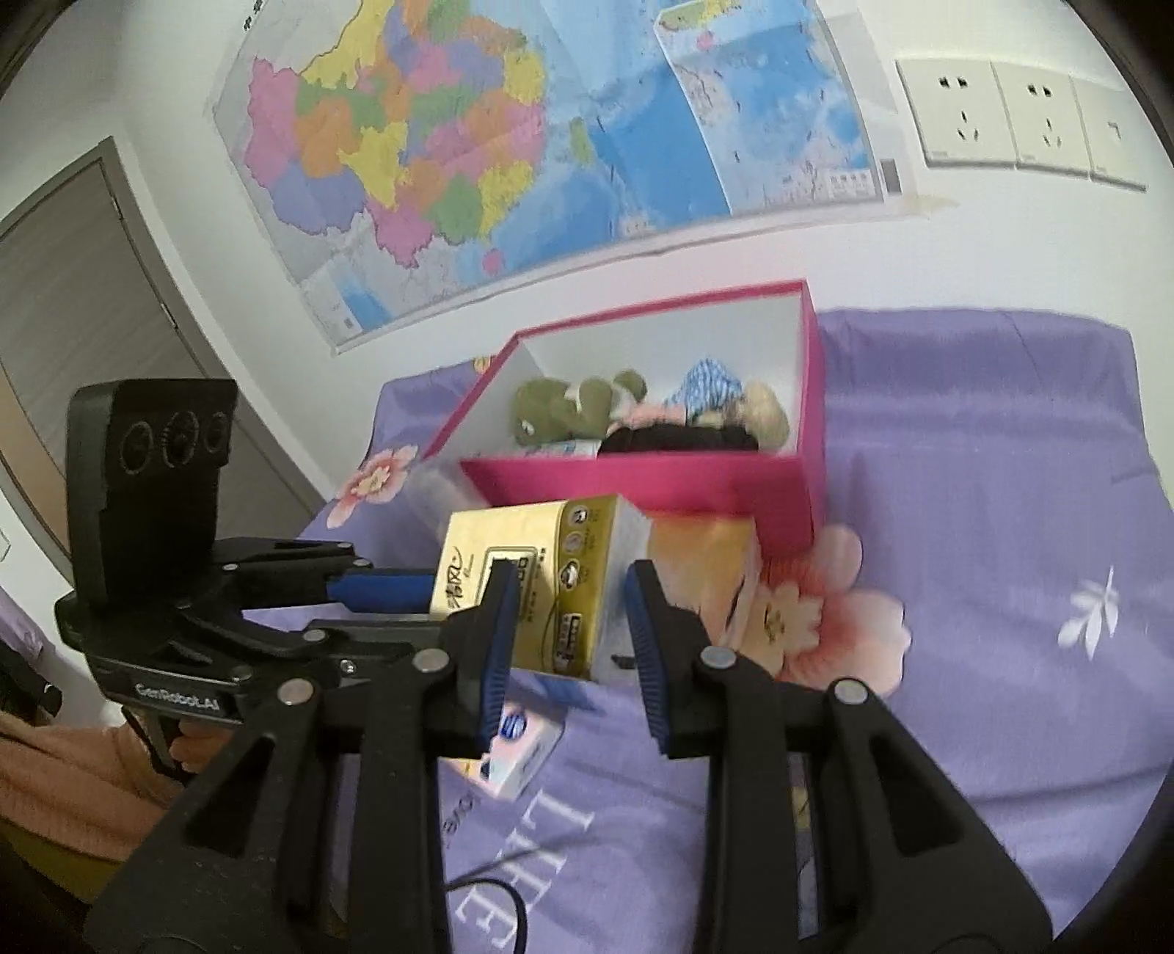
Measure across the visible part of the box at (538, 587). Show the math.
True size ~ 4.9 cm
Edge pixels: (530, 669), (547, 502)
Size in pixels = sqrt((547 - 530)**2 + (669 - 502)**2) = 168 px
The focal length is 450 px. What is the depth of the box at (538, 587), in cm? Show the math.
Distance from the camera = focal length * true size / size in pixels = 450 * 4.9 / 168 = 13.1 cm
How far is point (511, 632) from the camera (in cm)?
10.1
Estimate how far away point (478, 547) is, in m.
0.142
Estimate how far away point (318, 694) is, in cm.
6.4
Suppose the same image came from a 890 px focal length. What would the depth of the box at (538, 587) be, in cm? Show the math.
Distance from the camera = focal length * true size / size in pixels = 890 * 4.9 / 168 = 26.0 cm
